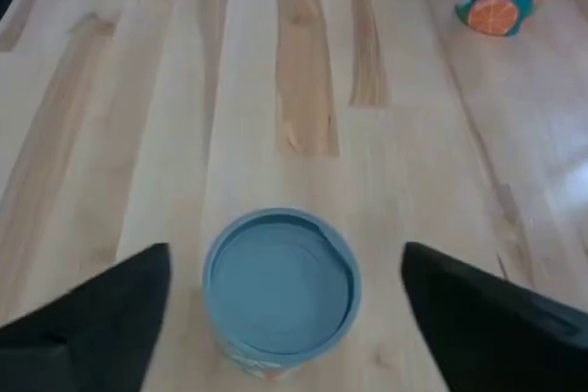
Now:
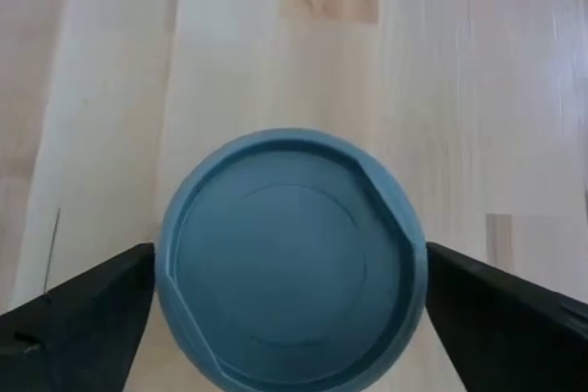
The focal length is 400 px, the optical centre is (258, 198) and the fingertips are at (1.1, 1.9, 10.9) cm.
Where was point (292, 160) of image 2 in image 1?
[282, 228]
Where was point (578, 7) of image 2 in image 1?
[472, 146]
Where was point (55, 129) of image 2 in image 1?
[131, 228]
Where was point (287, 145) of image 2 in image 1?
[278, 219]
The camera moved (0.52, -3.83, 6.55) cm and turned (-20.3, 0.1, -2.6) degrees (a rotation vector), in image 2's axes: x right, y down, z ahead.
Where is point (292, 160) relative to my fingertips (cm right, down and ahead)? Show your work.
Same point in image 1: (282, 228)
Lens distortion: small
Corrected for the turn = (282, 228) rotated by (20.3, -0.1, 2.6) degrees = (284, 84)
Shift in y = 84 - 160 = -76 px
Pixels from centre = 84 - 198 = -114 px
Depth = (focal length * move down - pixels from centre * move ahead) / shift = (400 * (-3.83) - (-114) * 6.55) / (-76) = (-1532 - (-746.7)) / (-76) = -785.3 / (-76) = 10.3 cm
Right of the camera = (x - centre x) * depth / focal length = (292 - 258) * 10.3 / 400 = 0.9 cm
Down from the camera = (y - centre y) * depth / focal length = (160 - 198) * 10.3 / 400 = -1.0 cm
From the fingertips = (right, down, depth) - fingertips = (0.9, -1.0, 10.3) - (1.1, 1.9, 10.9) = (-0.2, -2.9, -0.6) cm
Would the fingertips close on that exact spot? no
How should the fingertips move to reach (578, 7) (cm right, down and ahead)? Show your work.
Same point in image 1: (472, 146)
Lens distortion: small
Corrected for the turn = (472, 146) rotated by (20.3, -0.1, 2.6) degrees = (501, 0)
Shift in x = 501 - 578 = -77 px
Pixels from centre = 501 - 258 = 243 px
Depth = (focal length * move right - pixels from centre * move ahead) / shift = (400 * 0.52 - 243 * 6.55) / (-77) = (208 - 1591.65) / (-77) = -1383.65 / (-77) = 18.0 cm
Right of the camera ≈ 14.7 cm
Down from the camera ≈ -8.7 cm
From the fingertips = (right, down, depth) - fingertips = (14.7, -8.7, 18.0) - (1.1, 1.9, 10.9) = (13.6, -10.6, 7.1) cm
Would the fingertips close on that exact spot? no
